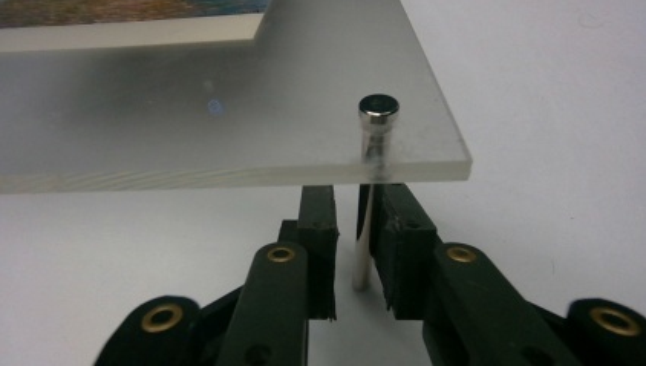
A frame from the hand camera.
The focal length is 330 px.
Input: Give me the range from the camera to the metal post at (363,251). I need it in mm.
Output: 89 millimetres
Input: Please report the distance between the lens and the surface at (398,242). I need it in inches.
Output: 2.8 inches
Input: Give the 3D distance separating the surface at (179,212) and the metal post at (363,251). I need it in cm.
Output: 8.5 centimetres
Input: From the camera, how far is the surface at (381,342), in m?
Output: 0.104 metres
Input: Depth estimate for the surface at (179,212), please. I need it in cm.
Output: 13.7 centimetres
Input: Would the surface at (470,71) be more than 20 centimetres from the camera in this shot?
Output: no
